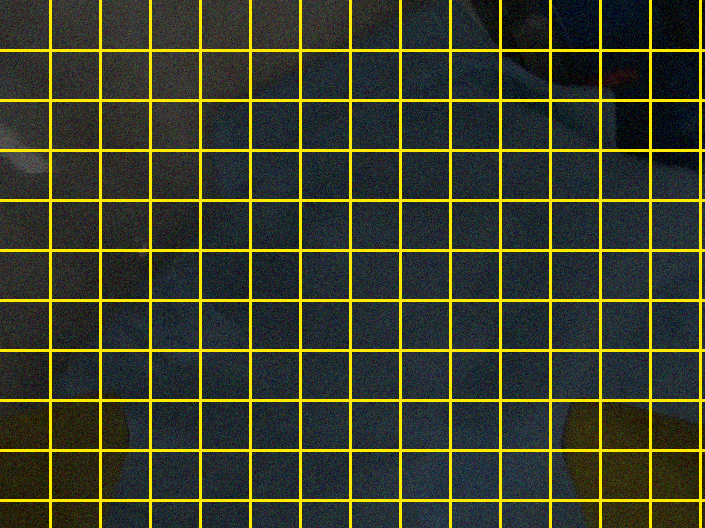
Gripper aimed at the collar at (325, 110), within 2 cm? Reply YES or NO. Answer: NO.
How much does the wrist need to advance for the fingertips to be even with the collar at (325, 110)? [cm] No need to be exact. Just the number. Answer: 17
